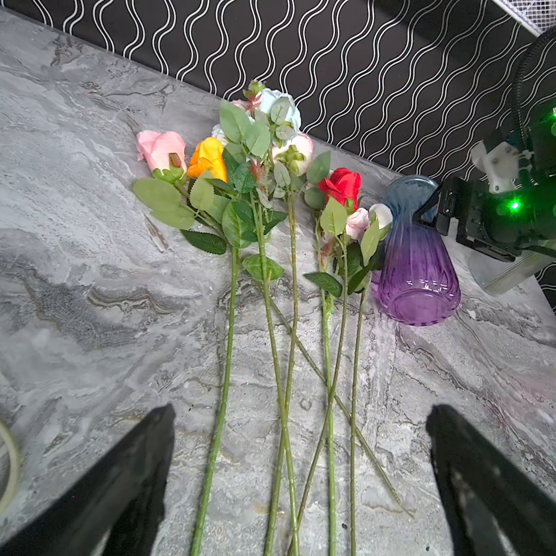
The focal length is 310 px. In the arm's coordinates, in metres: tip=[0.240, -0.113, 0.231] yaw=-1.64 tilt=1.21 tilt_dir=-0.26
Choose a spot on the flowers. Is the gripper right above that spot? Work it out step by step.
Flowers: pixel (242, 182)
Where the gripper would land: (178, 502)
Gap right in the picture ≈ -0.005 m, ignoring height (the point only appears right of the landing spot because of the viewpoint)
Gap up in the picture ≈ 0.308 m
Picture right, in the arm's axes = (cos(yaw), sin(yaw)) = (cos(-1.64), sin(-1.64)) = (-0.069, -0.998)
Picture up, in the arm's axes = (-sin(yaw), cos(yaw)) = (0.998, -0.069)
Move = gap right × picture right + gap up × picture up = -0.005 × (-0.069, -0.998) + 0.308 × (0.998, -0.069) = (0.308, -0.016) m
Goal = tip + move = (0.240, -0.113) + (0.308, -0.016) = (0.548, -0.129) m
Length of the move = √(0.308² + (-0.016)²) = 0.308 m
Lined up (within 0.02 m)? 0.308 ≥ 0.02, so no
